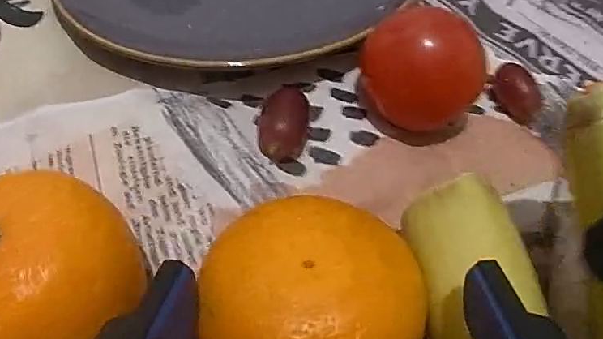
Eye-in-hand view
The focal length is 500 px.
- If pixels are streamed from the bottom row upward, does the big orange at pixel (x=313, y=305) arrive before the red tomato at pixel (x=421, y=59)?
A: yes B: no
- A
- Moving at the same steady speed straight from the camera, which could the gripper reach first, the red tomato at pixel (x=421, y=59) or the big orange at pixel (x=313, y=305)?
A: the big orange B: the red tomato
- A
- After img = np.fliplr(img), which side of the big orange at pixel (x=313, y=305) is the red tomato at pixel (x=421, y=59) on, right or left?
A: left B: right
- A
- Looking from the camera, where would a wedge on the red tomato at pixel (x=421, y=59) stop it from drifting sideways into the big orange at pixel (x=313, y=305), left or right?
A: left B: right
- A
